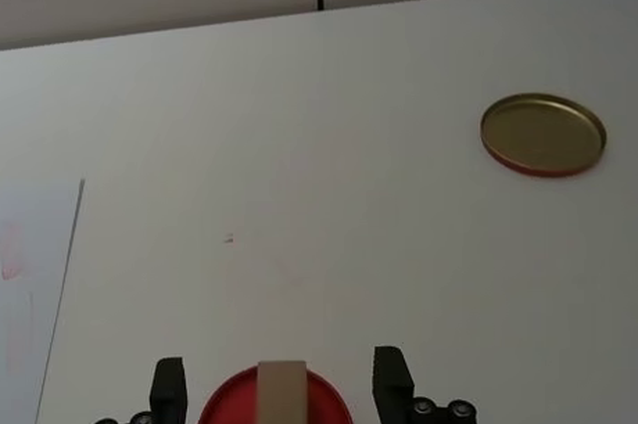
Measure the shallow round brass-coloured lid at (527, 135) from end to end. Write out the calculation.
Real span ≈ 6.6 cm
Endpoints: (480, 135), (605, 135)
Span in pixels = 605 - 480 = 125 px
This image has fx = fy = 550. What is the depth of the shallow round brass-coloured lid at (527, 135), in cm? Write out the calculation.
Distance = focal length × real span / span in pixels = 550 × 6.6 / 125 = 29.0 cm
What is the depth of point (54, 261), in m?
0.295
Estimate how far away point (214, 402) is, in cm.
23.1
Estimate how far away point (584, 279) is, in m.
0.254
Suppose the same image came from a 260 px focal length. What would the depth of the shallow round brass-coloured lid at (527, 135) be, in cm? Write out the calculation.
Distance = focal length × real span / span in pixels = 260 × 6.6 / 125 = 13.7 cm
